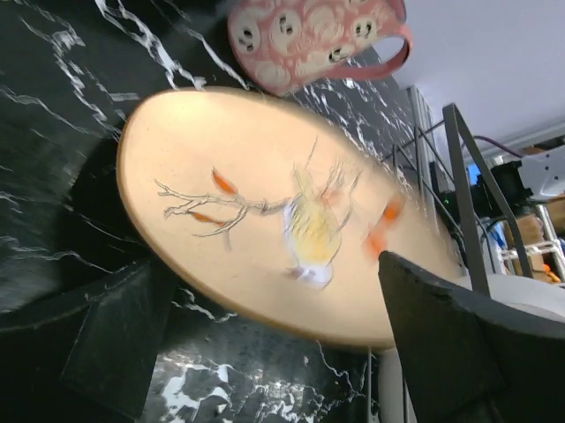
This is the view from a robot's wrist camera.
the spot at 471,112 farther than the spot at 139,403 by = 713 millimeters.
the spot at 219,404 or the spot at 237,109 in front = The spot at 219,404.
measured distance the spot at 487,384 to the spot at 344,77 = 297 millimeters.
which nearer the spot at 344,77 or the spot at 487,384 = The spot at 487,384.
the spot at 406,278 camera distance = 121 millimeters.
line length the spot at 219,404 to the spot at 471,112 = 882 millimeters.
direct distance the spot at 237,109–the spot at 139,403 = 173 millimeters.
